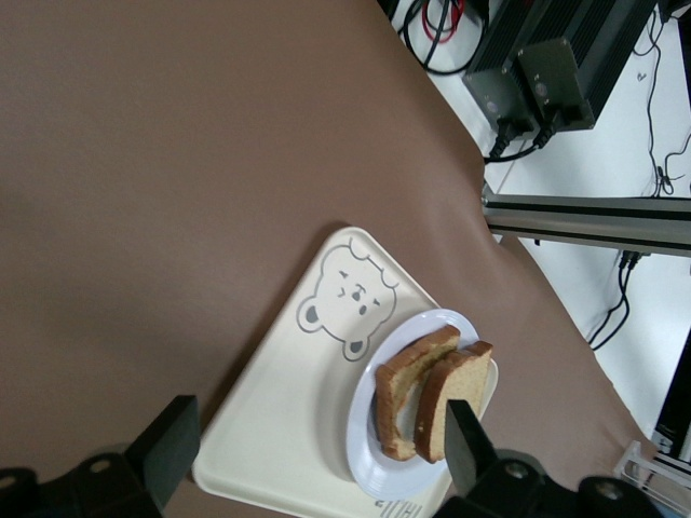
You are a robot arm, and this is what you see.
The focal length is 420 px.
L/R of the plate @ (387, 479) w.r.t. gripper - Right
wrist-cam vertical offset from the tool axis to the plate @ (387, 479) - 7.9 inches down
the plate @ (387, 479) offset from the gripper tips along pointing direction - 10.9 inches
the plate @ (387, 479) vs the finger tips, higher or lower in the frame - Lower
